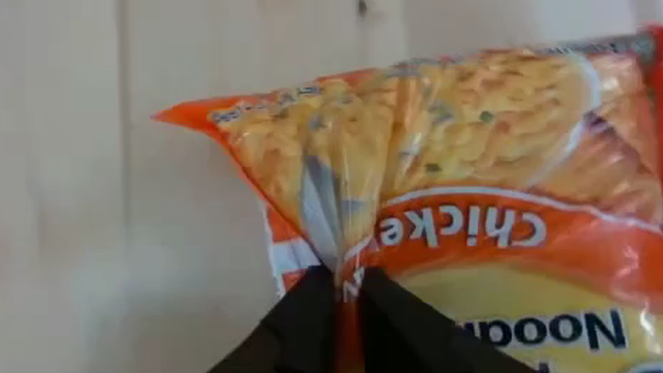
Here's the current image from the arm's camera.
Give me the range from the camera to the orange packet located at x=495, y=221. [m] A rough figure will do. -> 0.11 m
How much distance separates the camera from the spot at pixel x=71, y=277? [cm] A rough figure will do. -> 12 cm
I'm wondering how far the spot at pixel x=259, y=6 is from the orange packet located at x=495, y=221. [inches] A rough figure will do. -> 3 in
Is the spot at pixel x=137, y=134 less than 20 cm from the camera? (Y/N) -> Y
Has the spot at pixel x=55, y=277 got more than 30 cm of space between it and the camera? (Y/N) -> N
